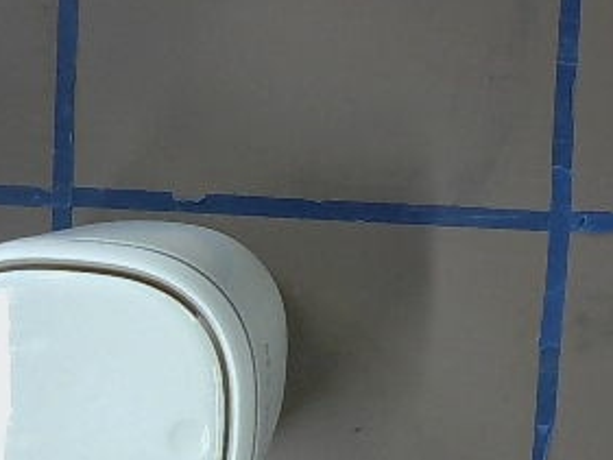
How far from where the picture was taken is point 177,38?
1.628 ft

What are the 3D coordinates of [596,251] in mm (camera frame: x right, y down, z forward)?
(141, 11, 481)

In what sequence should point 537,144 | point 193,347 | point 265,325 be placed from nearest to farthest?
point 193,347 → point 265,325 → point 537,144

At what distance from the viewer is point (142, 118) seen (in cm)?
50.3

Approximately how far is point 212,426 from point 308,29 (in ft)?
0.675

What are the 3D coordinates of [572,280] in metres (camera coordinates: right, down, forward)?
(0.130, 0.025, 0.484)

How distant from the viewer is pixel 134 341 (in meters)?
0.373

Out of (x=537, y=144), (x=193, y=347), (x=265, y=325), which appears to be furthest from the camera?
(x=537, y=144)

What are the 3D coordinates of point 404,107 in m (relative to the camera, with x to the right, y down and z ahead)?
(0.047, -0.059, 0.485)

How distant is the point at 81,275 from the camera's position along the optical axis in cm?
37.2

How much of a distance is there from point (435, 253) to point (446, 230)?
0.013m

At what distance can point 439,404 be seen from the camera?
1.640 feet

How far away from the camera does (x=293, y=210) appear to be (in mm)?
499

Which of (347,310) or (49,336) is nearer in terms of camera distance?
(49,336)

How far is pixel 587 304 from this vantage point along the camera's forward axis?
19.06 inches

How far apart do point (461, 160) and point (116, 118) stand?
17.0 centimetres

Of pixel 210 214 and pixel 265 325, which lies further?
pixel 210 214

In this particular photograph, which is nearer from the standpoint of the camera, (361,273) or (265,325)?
(265,325)

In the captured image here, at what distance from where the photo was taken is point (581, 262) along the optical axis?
482 mm

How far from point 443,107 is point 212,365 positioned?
18.4cm

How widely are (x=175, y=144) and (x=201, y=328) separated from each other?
0.509 ft

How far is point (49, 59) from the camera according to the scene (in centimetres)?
50.6

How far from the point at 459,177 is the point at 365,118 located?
0.177 feet
